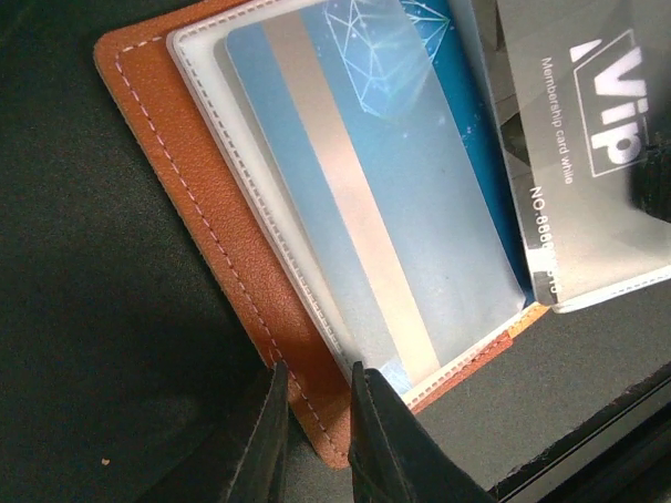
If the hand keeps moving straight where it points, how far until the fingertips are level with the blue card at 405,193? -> Roughly 0.9 in.
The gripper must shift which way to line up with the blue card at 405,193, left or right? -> Right.
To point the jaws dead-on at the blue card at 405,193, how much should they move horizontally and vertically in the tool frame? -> Right: 0.8 in and up: 1.5 in.
